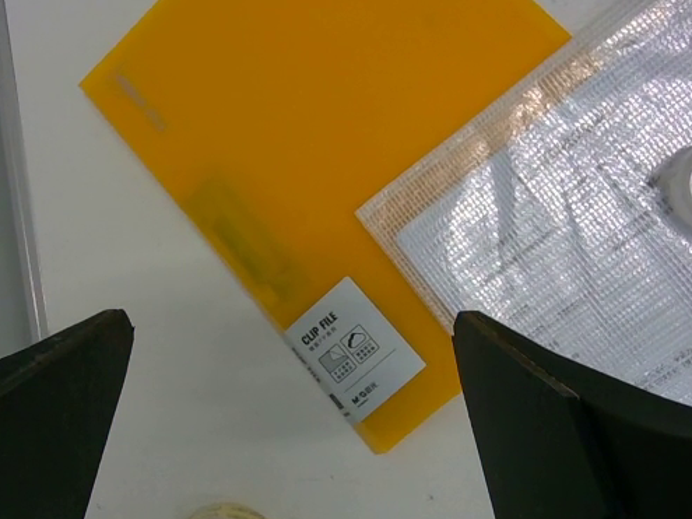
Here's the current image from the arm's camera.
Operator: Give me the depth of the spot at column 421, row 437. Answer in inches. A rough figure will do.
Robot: 13 inches
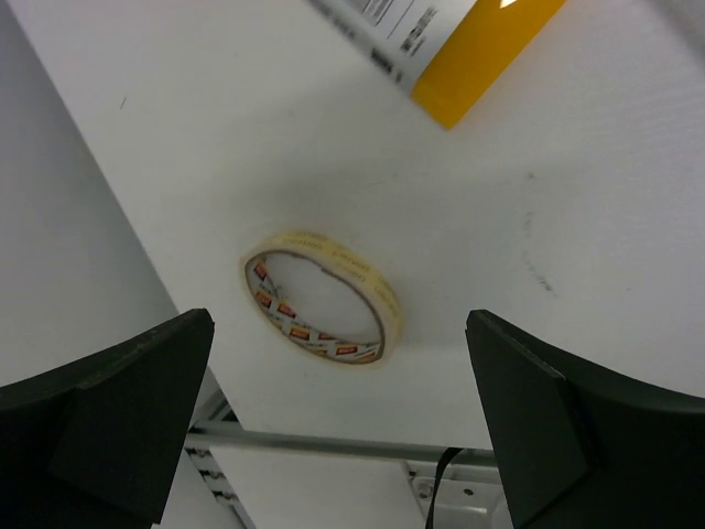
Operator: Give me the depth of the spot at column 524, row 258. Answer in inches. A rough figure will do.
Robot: 8 inches
